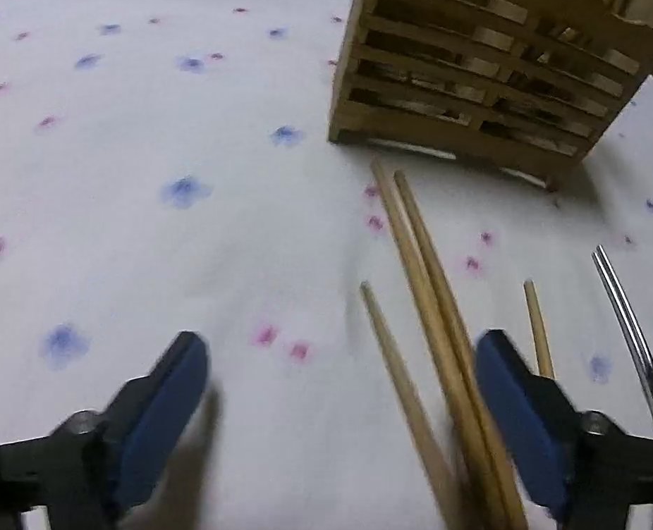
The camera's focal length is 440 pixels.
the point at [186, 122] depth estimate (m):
0.20
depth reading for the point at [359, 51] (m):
0.17
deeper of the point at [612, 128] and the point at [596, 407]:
point at [612, 128]
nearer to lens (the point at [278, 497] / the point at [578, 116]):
point at [278, 497]
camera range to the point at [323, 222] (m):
0.18
